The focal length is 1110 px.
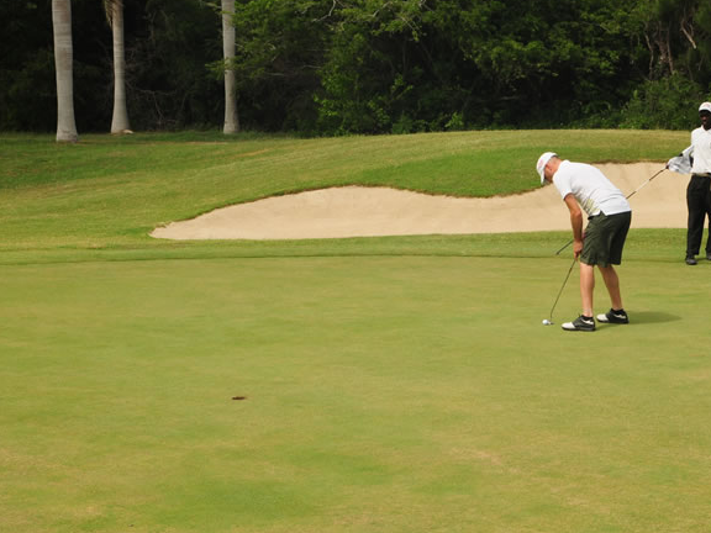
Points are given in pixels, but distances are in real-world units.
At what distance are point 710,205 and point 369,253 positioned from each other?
480 cm

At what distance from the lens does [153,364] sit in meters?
8.00

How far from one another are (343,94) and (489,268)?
106ft

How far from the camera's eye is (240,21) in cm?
4492

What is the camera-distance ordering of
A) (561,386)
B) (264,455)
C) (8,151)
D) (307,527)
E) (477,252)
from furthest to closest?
(8,151) → (477,252) → (561,386) → (264,455) → (307,527)

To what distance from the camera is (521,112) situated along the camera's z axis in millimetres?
44724

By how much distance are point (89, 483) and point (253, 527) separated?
1096 millimetres

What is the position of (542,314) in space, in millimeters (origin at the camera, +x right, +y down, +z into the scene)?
(1702, 433, 10067)

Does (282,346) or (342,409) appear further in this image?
(282,346)

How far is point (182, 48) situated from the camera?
5367 cm

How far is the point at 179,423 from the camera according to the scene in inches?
249

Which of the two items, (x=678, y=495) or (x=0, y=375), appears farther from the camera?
(x=0, y=375)

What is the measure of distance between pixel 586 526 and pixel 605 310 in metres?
6.08

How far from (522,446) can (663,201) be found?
65.3 feet

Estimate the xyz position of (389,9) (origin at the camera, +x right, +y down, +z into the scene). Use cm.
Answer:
(130, -987, 4240)

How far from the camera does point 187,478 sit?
5.29 metres

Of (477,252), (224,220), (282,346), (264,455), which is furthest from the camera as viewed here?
(224,220)

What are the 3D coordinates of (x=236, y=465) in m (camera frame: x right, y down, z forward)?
(-0.58, 0.97, 5.48)

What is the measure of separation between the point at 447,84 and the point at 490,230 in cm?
2228

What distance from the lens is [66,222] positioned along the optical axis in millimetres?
24412

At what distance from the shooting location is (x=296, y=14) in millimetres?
45520

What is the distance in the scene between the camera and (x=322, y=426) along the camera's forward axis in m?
6.18

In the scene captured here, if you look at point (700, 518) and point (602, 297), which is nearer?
point (700, 518)
